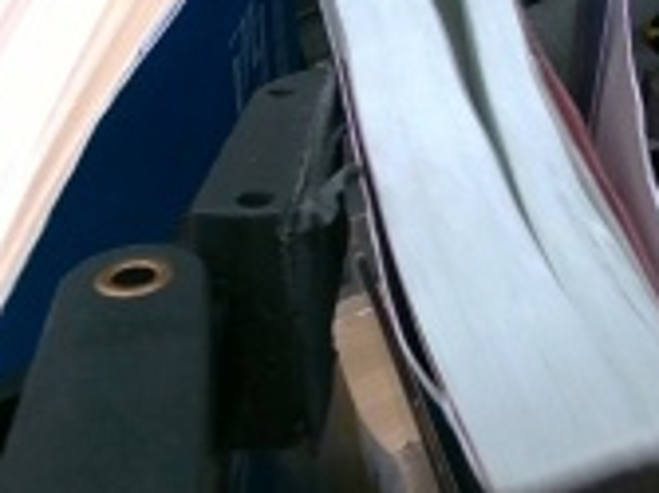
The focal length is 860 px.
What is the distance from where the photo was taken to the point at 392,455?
0.336 metres

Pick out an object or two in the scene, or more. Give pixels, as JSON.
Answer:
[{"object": "thick paperback", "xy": [487, 203]}]

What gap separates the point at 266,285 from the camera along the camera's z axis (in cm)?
8.2

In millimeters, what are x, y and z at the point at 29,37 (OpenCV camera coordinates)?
(-47, -33, 138)

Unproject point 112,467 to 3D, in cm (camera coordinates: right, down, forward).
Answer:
(-1.4, 1.4, 6.0)

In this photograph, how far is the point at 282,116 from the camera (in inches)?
3.92

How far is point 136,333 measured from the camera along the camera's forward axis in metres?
0.071

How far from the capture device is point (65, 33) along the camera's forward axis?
137mm

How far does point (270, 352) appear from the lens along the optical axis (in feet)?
0.279

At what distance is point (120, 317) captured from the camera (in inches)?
2.88

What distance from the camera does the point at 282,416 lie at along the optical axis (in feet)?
0.287
